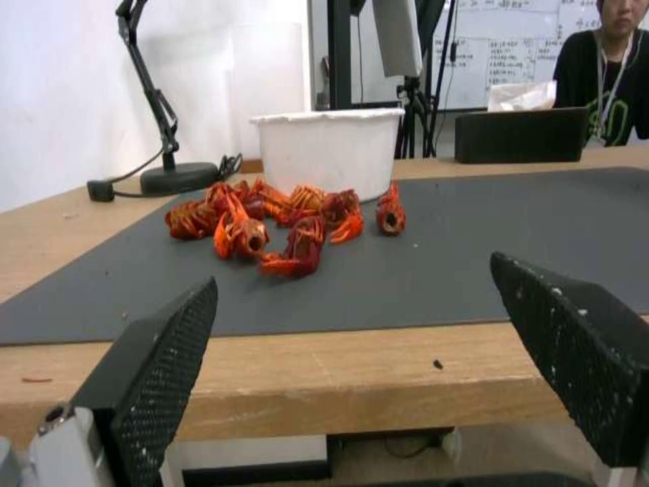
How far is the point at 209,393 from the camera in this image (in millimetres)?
165

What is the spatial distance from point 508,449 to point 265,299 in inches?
45.34

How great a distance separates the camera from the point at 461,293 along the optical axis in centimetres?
22.8

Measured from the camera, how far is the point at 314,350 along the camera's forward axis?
187 mm

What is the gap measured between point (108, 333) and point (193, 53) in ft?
2.144

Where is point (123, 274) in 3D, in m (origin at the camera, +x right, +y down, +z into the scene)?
(-0.177, 0.017, 0.292)

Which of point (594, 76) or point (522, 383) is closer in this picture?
point (522, 383)

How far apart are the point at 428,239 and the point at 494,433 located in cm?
105.8

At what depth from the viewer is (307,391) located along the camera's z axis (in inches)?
6.38

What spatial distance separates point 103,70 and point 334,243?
721mm

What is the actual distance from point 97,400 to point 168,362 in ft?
0.062

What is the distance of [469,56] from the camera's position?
2.517 m

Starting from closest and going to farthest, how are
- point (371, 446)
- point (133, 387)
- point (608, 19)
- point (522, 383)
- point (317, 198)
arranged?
point (133, 387) → point (522, 383) → point (317, 198) → point (371, 446) → point (608, 19)

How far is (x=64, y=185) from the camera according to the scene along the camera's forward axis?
0.803 m

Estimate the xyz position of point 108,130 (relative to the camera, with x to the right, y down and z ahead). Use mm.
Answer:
(-506, -209, 777)

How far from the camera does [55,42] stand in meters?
0.721

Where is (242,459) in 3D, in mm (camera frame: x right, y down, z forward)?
(-251, 493, 1032)

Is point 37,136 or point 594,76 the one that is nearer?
point 37,136

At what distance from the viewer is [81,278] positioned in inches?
11.48

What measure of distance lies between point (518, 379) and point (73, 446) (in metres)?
0.171

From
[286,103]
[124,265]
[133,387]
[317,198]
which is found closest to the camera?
[133,387]

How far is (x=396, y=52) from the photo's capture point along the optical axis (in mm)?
1391

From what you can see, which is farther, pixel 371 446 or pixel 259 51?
pixel 371 446
